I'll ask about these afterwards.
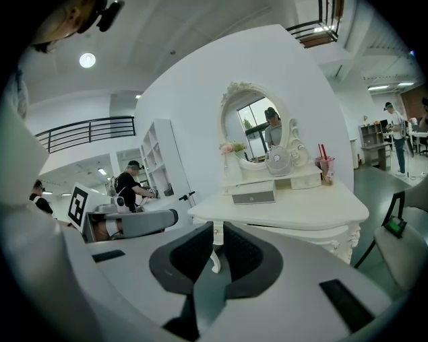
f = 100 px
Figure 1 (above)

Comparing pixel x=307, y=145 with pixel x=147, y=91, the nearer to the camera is pixel x=307, y=145.
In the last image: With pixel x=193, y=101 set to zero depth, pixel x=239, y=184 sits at -29 cm.
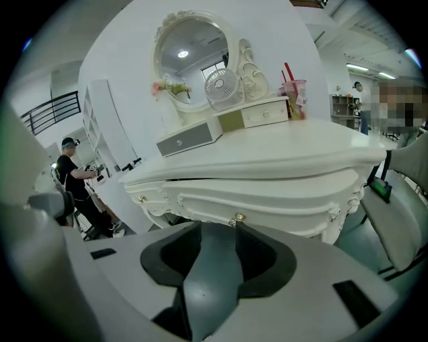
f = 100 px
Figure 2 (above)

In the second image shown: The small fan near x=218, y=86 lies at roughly 34 cm from the camera.
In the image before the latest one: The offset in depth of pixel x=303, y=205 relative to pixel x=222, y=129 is -49 cm.
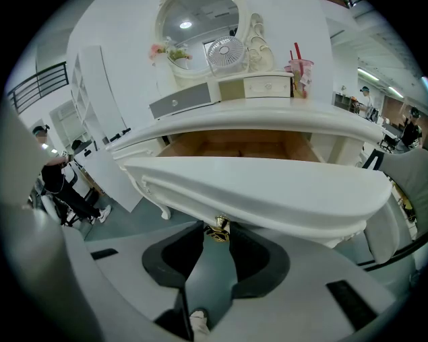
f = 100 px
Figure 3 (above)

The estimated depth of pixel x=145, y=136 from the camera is 24 cm.
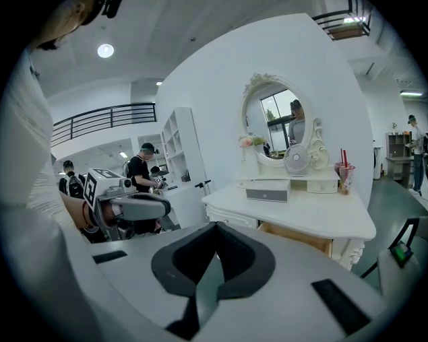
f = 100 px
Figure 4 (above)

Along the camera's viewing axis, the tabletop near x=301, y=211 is 34 cm out.
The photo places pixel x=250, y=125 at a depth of 80 cm.
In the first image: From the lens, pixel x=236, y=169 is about 78 cm away.
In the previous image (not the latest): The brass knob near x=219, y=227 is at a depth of 10 cm.
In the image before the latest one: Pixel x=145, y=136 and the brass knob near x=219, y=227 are 29 cm apart.
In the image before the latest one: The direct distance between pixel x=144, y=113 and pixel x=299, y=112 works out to 99 cm.
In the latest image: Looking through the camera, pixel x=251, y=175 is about 76 cm away.
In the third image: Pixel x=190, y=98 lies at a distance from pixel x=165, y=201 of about 30 cm.
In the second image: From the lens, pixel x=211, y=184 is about 19 cm away.
